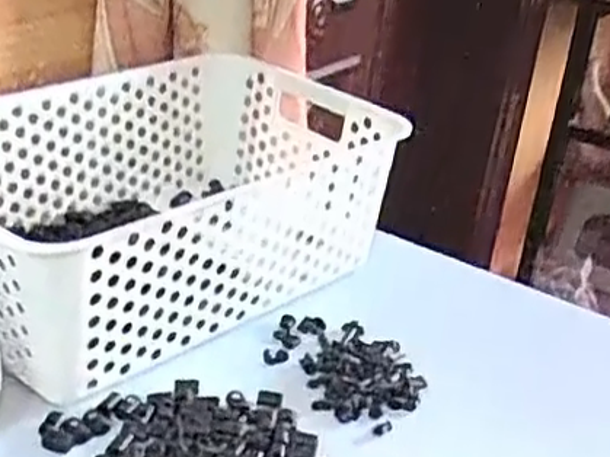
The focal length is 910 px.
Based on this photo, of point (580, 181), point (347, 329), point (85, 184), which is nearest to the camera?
point (347, 329)

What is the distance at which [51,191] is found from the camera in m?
0.65

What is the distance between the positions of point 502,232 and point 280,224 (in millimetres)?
1334

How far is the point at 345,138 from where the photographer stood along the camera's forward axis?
0.66 m

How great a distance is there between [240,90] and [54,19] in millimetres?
151

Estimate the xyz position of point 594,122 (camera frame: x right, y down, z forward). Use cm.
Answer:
(51.2, -18.6, 160.1)

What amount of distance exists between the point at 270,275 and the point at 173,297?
7.7 cm

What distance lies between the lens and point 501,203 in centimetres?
179.1

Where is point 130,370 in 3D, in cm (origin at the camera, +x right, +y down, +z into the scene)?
(-10.1, 8.2, 52.4)

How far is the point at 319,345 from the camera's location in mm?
574

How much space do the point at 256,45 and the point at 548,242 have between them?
3.659ft

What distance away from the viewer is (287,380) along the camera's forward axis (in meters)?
0.55

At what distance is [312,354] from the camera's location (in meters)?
0.57

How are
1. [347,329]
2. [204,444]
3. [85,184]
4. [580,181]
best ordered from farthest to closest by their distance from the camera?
[580,181]
[85,184]
[347,329]
[204,444]

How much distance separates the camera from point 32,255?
45.3cm

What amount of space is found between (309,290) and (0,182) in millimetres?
222

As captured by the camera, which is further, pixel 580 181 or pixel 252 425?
pixel 580 181

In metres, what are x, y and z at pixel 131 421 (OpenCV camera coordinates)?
(-0.094, 0.105, 0.496)

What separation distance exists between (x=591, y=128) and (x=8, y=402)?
132.7 cm

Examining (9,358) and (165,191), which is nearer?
(9,358)

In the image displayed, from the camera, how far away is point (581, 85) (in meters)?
1.55

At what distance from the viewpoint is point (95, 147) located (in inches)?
26.33

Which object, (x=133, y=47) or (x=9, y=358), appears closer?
(x=9, y=358)
